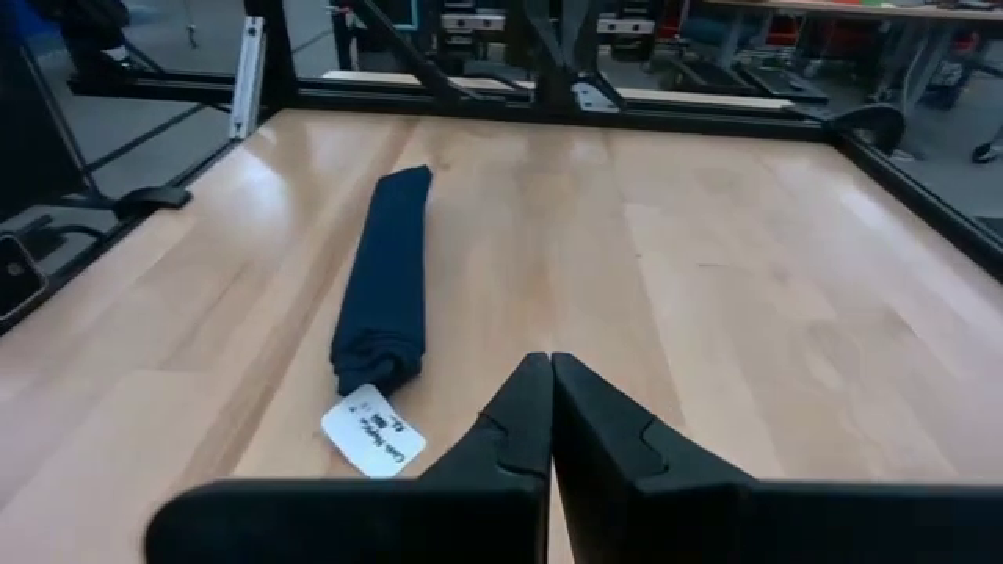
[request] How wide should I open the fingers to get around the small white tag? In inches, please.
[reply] 1.3
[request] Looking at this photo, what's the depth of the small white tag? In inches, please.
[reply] 10.2
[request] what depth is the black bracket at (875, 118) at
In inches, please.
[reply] 25.5
